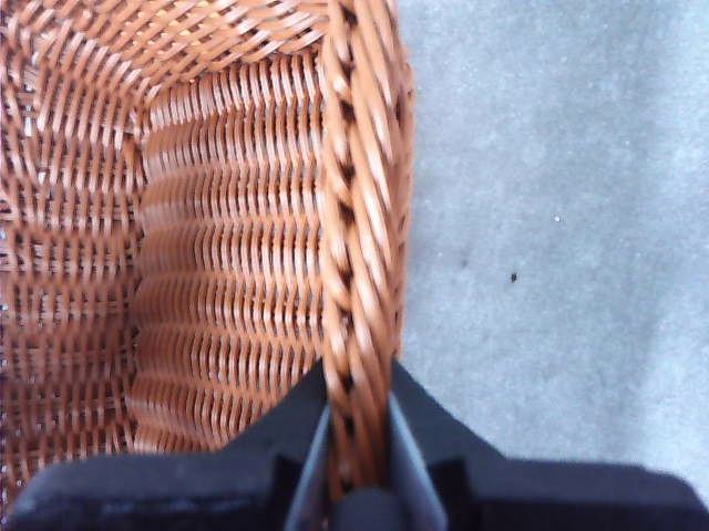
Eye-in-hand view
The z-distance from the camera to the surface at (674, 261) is 20 cm.
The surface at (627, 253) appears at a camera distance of 21 cm.
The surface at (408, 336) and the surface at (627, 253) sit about 10 cm from each other.
